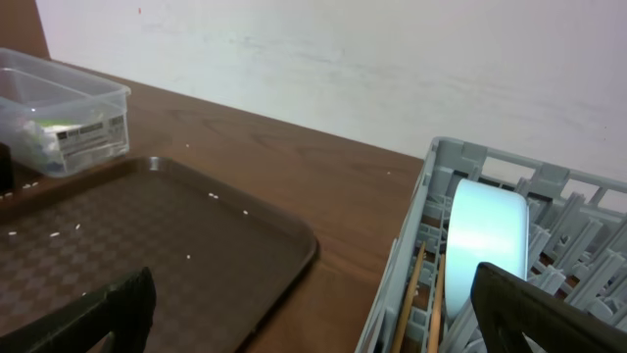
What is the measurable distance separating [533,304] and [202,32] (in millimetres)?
732

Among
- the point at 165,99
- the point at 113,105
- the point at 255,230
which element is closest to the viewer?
the point at 255,230

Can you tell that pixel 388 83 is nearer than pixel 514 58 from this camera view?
No

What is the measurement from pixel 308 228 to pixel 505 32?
0.42 metres

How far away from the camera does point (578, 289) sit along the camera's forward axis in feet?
0.94

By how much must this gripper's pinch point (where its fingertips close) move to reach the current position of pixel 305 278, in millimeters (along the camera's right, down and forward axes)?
(-5, 69, 224)

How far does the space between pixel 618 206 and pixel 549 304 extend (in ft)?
2.05

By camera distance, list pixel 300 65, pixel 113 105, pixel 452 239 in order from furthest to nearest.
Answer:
1. pixel 300 65
2. pixel 113 105
3. pixel 452 239

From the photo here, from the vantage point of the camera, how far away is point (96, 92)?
47.3 centimetres

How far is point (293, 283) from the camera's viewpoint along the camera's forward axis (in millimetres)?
310

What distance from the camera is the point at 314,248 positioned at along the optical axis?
34.7 cm

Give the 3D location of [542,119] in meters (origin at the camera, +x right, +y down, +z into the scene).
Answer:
(0.368, -0.089, 0.501)

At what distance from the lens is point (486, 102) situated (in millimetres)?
521

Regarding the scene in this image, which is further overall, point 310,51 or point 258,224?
point 310,51

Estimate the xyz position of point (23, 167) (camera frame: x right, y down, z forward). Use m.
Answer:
(-0.379, -0.010, 0.415)

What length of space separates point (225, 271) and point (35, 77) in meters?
0.51

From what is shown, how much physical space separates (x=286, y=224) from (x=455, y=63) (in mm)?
381

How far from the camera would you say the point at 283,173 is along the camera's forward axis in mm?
495

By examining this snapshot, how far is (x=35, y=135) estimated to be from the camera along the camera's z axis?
37.0 cm

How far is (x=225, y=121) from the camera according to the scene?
642 mm

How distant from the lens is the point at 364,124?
61.5 cm

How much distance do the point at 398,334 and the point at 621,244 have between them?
290 mm

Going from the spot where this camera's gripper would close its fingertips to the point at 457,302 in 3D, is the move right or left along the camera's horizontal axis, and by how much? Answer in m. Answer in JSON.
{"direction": "right", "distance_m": 0.105}

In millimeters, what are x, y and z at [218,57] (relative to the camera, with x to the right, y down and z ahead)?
(-194, -250, 673)

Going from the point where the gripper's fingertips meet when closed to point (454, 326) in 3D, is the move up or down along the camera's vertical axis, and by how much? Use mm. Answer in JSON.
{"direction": "down", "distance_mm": 76}

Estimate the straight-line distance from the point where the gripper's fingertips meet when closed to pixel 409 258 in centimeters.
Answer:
14.2

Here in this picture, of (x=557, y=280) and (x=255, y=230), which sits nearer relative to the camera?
(x=557, y=280)
